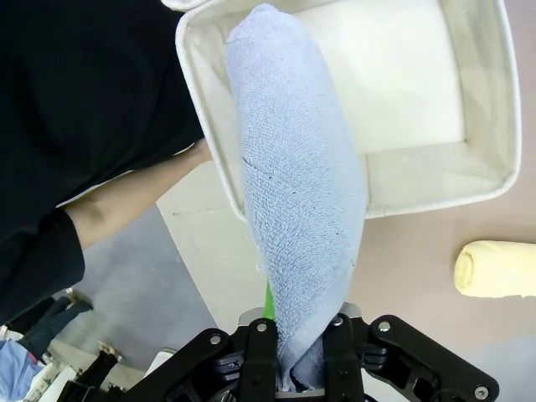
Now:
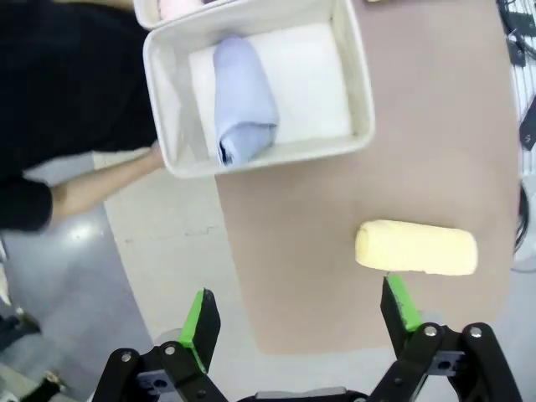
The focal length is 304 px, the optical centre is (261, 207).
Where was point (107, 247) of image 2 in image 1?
[154, 222]
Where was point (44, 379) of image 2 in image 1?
[100, 351]
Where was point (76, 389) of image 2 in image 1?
[133, 358]
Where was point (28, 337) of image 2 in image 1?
[81, 314]
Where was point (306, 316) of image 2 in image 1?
hidden
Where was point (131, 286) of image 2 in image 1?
[183, 258]
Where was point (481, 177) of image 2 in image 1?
out of view
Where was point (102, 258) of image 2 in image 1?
[149, 232]
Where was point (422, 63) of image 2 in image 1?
out of view
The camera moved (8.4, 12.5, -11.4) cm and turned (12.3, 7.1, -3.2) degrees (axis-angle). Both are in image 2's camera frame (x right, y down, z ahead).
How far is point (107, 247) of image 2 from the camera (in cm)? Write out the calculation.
Match in image 1: (154, 222)
Lens distortion: too large to triangulate
Depth by eye ~ 144.2 cm
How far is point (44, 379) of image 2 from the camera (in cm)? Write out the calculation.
Match in image 1: (100, 351)
Lens distortion: too large to triangulate
Depth by eye ~ 176.9 cm
